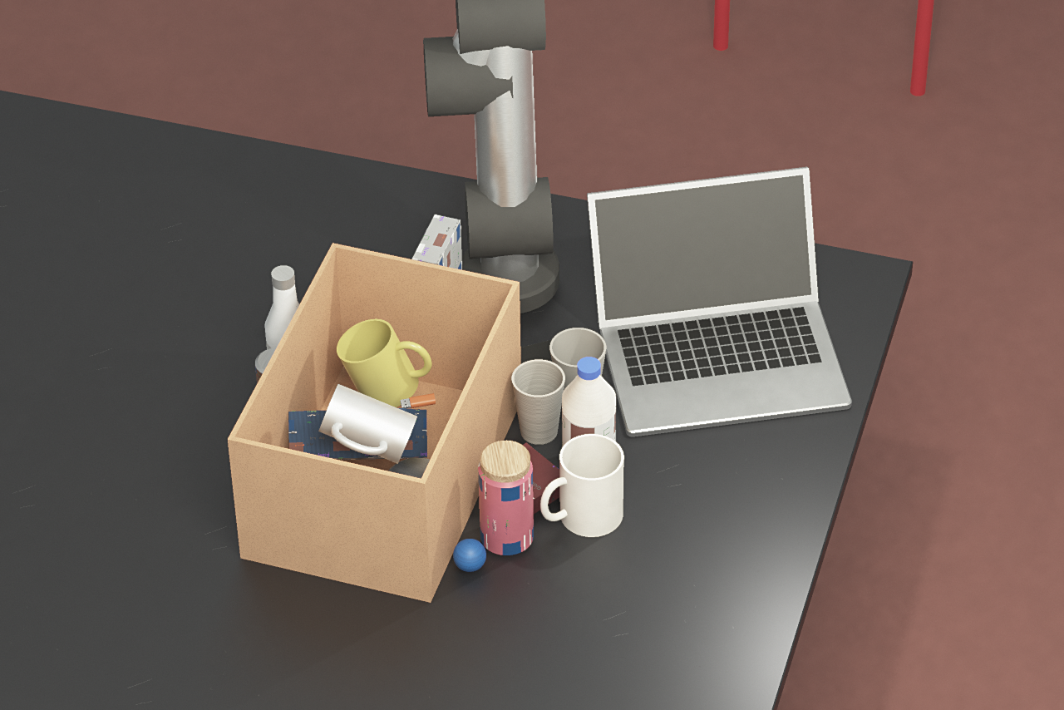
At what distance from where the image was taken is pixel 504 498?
4.092 m

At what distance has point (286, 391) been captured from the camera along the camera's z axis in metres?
4.196

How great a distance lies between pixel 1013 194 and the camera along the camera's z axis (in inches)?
224.53

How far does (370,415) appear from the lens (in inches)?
161.23

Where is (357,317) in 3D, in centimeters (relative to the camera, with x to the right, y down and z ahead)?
(-23.5, -5.1, 435.4)

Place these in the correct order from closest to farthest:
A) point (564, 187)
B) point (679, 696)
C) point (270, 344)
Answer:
point (679, 696) < point (270, 344) < point (564, 187)

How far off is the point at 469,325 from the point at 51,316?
624 millimetres

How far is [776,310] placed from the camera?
448.0 centimetres

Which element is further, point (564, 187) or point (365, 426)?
point (564, 187)

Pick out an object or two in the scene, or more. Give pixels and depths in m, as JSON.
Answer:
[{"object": "cup", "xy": [539, 399], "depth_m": 4.244}, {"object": "mug", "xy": [588, 486], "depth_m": 4.131}]

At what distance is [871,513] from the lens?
16.918 feet

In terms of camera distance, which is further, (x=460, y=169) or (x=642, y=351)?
(x=460, y=169)

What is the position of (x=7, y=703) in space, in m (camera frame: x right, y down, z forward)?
(-0.650, 0.433, 4.006)

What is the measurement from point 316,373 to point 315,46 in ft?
5.970

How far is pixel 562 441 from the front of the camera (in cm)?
424.7

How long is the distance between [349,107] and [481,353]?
1841 millimetres

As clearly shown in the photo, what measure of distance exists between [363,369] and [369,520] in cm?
24.0

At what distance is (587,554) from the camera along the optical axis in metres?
4.174
